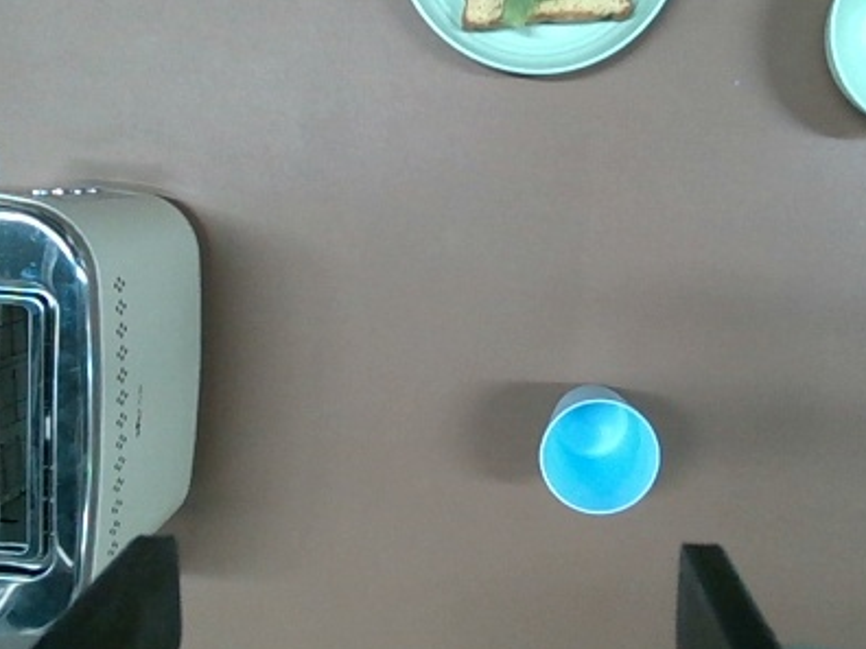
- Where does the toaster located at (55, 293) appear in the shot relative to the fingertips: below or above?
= above
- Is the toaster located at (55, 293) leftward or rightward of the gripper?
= left
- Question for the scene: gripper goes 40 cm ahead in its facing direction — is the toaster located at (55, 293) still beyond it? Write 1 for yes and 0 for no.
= 0
